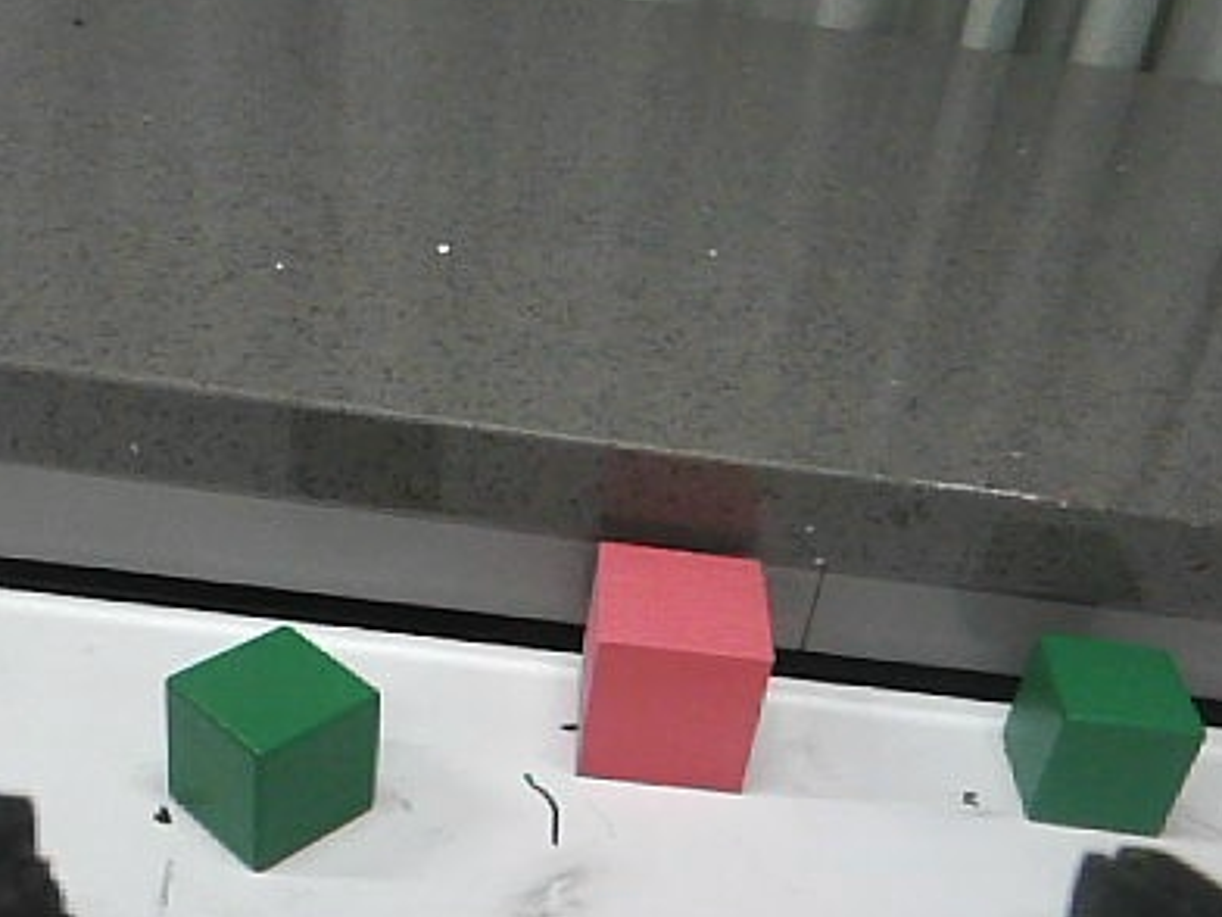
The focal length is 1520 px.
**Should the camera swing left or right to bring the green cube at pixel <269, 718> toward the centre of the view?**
Left

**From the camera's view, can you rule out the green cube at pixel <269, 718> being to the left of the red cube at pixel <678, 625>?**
No

